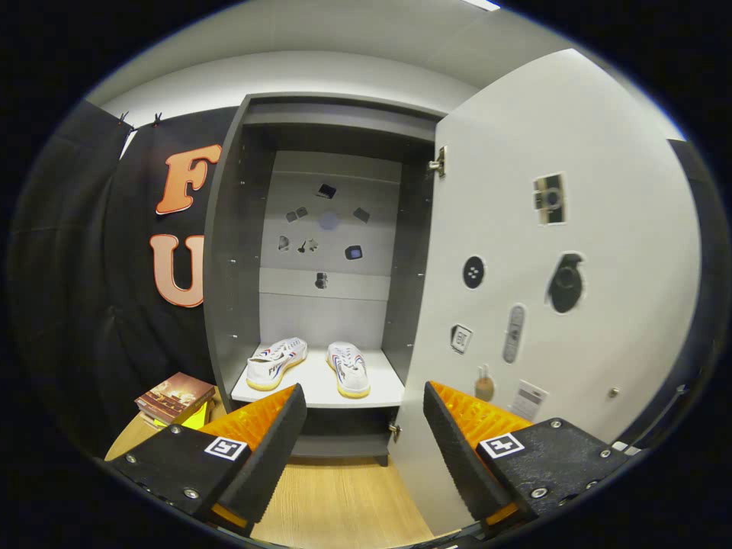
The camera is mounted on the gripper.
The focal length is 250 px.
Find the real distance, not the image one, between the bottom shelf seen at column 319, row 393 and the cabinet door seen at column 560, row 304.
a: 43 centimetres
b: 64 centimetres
a
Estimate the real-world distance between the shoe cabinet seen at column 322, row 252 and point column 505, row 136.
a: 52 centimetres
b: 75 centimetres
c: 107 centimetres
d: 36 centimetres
a
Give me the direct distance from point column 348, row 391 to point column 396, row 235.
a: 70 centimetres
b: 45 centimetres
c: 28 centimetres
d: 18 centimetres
b
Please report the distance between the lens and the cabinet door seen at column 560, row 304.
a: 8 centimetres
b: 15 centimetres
b
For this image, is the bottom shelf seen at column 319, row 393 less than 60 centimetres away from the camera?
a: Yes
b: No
a
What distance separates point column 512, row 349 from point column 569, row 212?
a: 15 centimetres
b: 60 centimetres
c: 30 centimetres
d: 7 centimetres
a
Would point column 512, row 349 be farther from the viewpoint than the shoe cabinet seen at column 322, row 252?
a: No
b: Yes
a
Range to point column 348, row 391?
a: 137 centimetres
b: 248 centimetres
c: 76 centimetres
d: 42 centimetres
d
